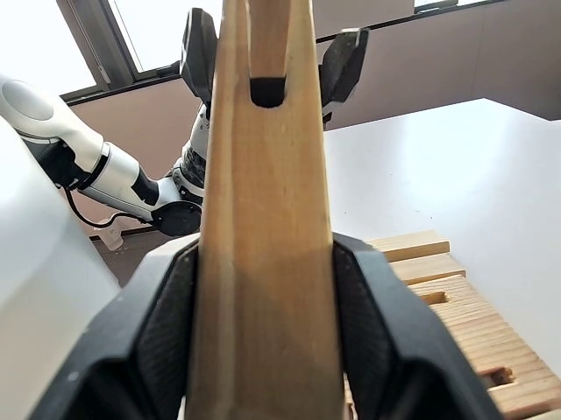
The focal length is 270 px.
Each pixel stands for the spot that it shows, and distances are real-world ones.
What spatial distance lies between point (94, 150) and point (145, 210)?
0.324 ft

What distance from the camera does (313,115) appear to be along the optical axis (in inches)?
3.78

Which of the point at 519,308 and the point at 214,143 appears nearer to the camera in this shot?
the point at 214,143

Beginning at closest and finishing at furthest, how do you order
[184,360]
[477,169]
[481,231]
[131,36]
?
[184,360]
[481,231]
[477,169]
[131,36]

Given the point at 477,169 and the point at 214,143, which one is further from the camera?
the point at 477,169

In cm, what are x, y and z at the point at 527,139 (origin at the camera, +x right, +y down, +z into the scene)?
(51.2, -17.4, 53.8)

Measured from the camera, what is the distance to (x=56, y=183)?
12.56 inches

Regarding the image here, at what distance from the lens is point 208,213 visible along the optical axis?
0.280 feet

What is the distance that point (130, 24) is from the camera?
123.2 cm

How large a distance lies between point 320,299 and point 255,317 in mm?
19

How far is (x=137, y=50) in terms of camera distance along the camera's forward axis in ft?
4.232

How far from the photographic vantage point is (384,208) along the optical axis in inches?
18.19

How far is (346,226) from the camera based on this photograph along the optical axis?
445 millimetres

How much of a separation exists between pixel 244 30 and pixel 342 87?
52 mm

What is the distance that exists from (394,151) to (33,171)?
639 millimetres

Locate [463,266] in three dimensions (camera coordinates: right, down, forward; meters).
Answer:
(0.234, 0.052, 0.333)

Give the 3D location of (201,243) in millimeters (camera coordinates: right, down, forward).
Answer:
(-23, 6, 83)

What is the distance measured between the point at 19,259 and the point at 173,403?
184mm

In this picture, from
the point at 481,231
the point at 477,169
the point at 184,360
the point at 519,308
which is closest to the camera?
the point at 184,360

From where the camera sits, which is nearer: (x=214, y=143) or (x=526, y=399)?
(x=214, y=143)

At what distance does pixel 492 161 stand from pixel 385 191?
0.211m

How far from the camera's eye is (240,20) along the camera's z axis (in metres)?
0.112

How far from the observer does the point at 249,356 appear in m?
0.071
